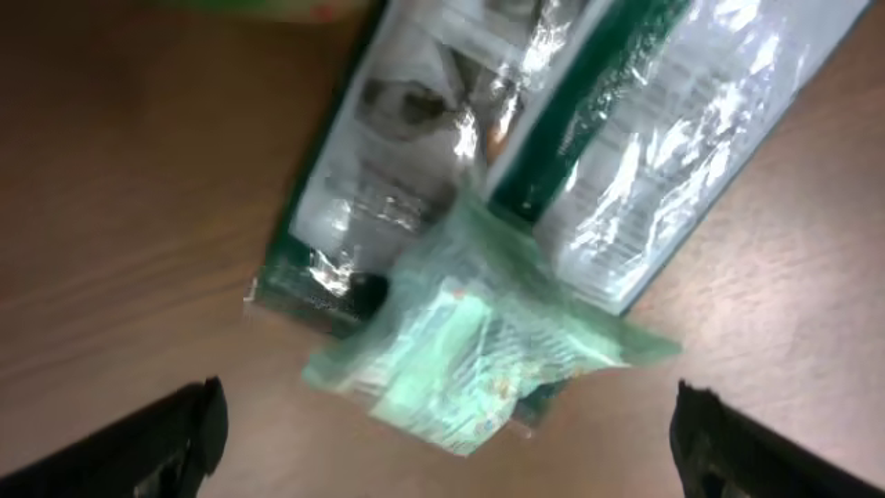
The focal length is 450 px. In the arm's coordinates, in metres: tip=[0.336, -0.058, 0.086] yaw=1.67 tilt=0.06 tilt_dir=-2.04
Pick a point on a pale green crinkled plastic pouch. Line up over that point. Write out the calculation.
Pale green crinkled plastic pouch: pixel (470, 345)
Spot straight below the gripper: (450, 243)
Gap right in the picture ≈ 0.007 m
Gap up in the picture ≈ -0.016 m
Picture right, in the arm's axes = (cos(yaw), sin(yaw)) = (cos(1.67), sin(1.67)) = (-0.099, 0.995)
Picture up, in the arm's axes = (-sin(yaw), cos(yaw)) = (-0.995, -0.099)
Move = gap right × picture right + gap up × picture up = 0.007 × (-0.099, 0.995) + (-0.016) × (-0.995, -0.099) = (0.015, 0.009) m
Target = tip + move = (0.336, -0.058) + (0.015, 0.009) = (0.351, -0.049) m
Distance to move = √(0.015² + 0.009²) = 0.017 m
Lined up to begin with (within 0.02 m)? 0.017 < 0.02, so yes
